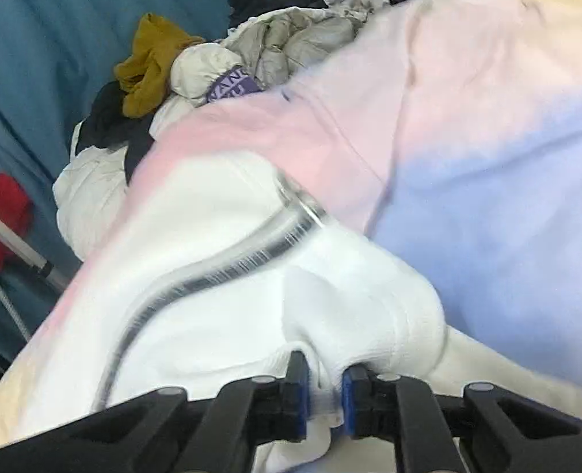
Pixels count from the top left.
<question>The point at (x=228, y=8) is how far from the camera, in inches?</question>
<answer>51 in</answer>
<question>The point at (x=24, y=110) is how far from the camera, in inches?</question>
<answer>45 in</answer>
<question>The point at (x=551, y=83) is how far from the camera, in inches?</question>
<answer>10 in</answer>
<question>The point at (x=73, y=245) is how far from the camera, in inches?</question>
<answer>37 in</answer>
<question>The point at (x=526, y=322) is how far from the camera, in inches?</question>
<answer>7 in</answer>
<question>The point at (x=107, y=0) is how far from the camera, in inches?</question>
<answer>45 in</answer>
